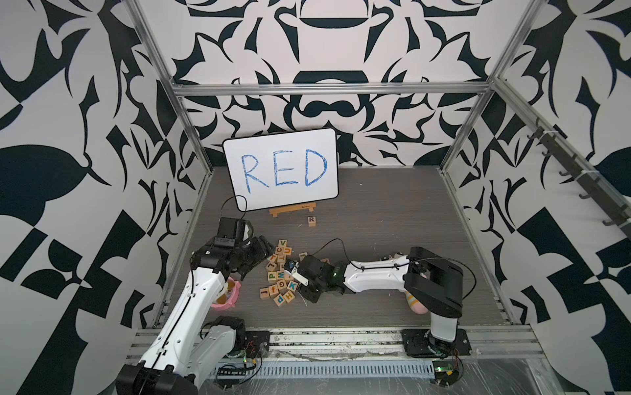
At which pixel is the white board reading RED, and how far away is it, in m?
(275, 170), 0.953 m
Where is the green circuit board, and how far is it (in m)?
(442, 370), 0.723 m
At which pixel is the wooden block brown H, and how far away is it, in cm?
(288, 296), 81.9 cm
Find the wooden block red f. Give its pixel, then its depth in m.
(273, 289), 0.836 m
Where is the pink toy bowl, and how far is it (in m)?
(226, 297), 0.800 m
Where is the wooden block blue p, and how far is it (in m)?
(279, 300), 0.816 m
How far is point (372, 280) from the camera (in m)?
0.558
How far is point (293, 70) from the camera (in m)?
0.907
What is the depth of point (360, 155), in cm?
122.4
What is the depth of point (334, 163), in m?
0.982
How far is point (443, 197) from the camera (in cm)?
114.6
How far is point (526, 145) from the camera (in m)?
0.799
